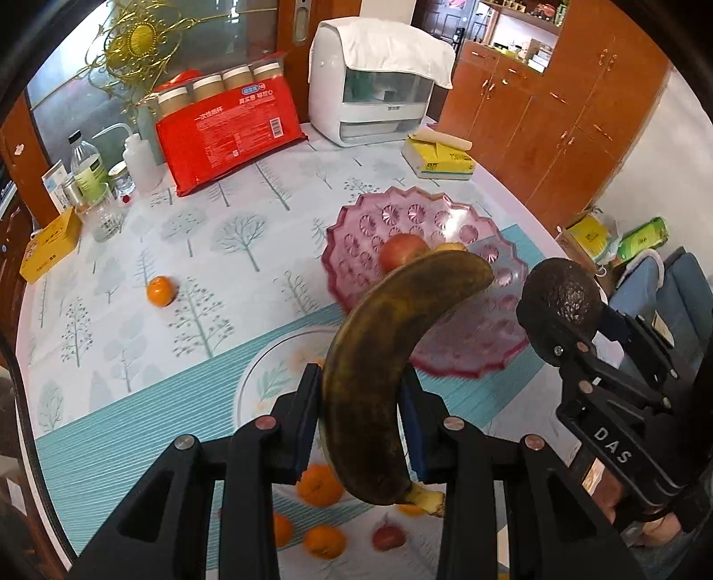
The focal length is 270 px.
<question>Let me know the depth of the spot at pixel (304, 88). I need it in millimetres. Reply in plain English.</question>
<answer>The spot at pixel (304, 88) has a depth from the camera of 497 millimetres.</answer>
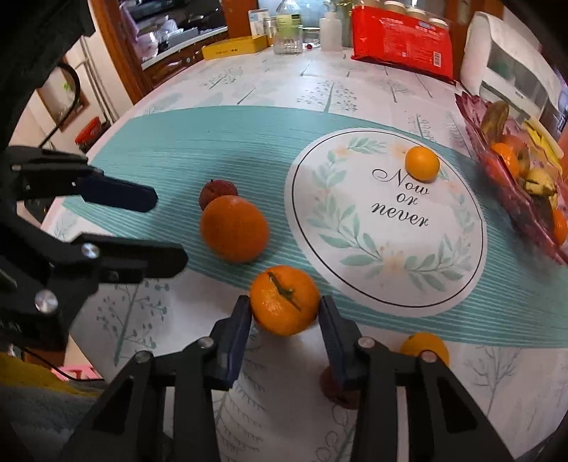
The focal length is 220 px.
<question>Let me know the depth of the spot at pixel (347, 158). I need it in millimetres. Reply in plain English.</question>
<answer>The spot at pixel (347, 158) has a depth from the camera of 192 millimetres.</answer>
